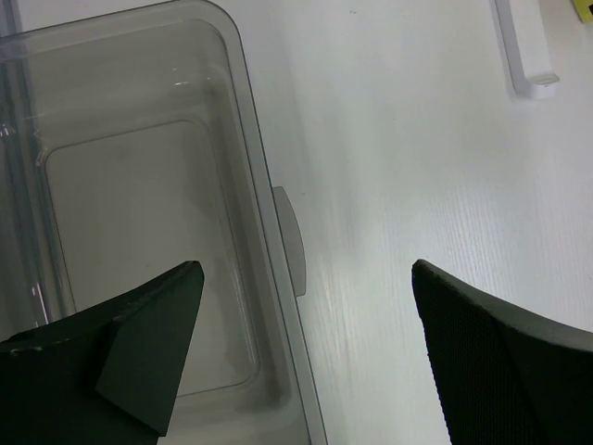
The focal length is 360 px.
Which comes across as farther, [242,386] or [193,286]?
[242,386]

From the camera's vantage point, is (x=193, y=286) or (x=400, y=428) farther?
(x=400, y=428)

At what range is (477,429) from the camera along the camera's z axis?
0.303 ft

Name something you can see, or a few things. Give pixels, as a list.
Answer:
- clear bin (246,138)

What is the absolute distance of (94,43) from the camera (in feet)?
0.990

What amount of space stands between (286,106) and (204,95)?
8.7cm

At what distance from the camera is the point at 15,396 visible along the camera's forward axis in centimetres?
5.8

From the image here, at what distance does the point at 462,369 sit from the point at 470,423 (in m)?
0.014

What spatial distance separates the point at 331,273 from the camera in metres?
0.385

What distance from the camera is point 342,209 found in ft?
1.255

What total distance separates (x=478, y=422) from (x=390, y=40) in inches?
14.88

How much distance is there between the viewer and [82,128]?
0.383 metres

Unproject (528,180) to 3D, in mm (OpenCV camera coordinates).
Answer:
(240, -45, 378)

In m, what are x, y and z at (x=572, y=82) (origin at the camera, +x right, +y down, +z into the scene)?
(0.283, -0.147, 0.374)

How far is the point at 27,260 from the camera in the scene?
0.372 metres

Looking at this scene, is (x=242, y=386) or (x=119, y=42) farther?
(x=242, y=386)

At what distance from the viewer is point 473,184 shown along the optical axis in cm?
37.9

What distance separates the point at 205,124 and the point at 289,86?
0.320 ft
